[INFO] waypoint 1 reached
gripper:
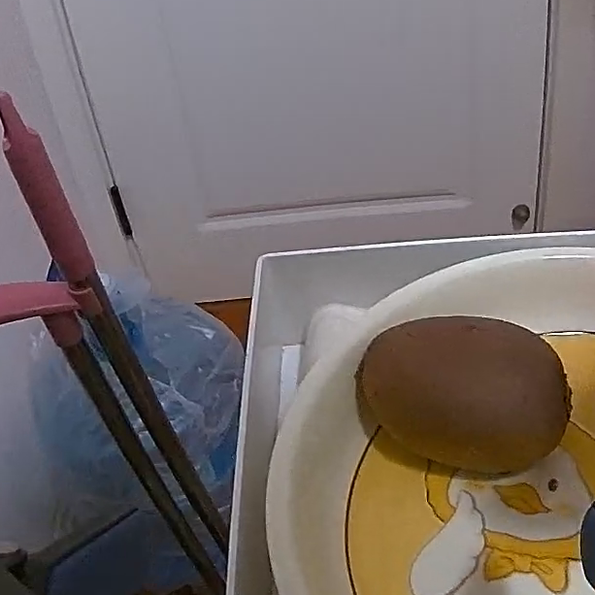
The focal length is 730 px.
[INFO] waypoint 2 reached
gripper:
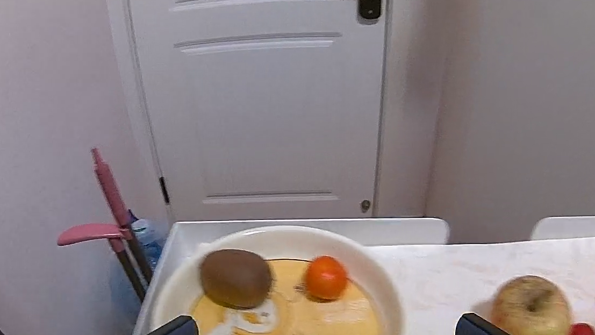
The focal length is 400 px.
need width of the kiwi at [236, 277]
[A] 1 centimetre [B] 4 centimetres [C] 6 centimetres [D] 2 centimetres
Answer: [C] 6 centimetres
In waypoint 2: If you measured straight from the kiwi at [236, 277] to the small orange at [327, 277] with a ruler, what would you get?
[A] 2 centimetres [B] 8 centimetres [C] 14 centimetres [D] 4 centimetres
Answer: [B] 8 centimetres
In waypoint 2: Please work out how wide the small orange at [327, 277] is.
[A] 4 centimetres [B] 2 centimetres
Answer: [A] 4 centimetres
